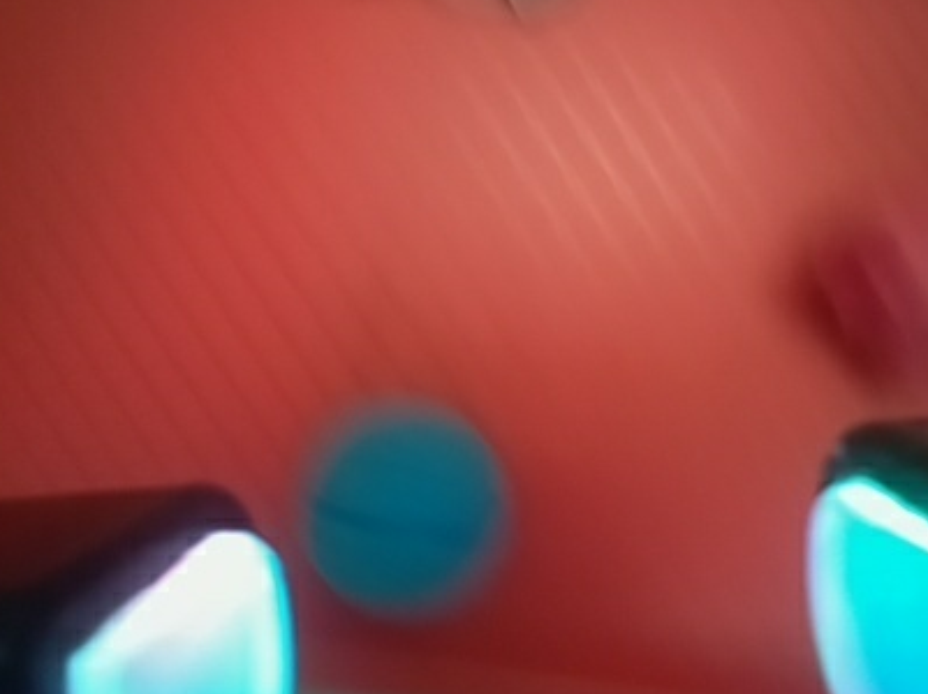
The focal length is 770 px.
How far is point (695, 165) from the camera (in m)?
0.180
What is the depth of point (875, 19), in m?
0.185
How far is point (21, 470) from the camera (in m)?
0.166
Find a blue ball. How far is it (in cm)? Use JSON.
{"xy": [401, 507], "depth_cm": 17.3}
